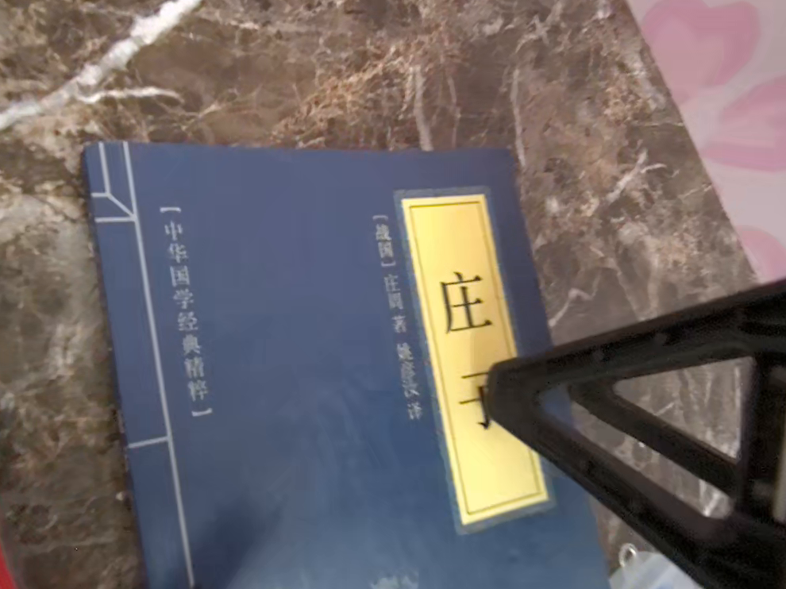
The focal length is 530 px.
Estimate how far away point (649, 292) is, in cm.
25.5
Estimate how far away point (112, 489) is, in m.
0.128
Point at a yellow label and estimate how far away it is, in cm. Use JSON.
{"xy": [493, 465], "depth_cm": 16.3}
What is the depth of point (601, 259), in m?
0.239
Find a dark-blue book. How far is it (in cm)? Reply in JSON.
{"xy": [323, 286], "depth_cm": 14.9}
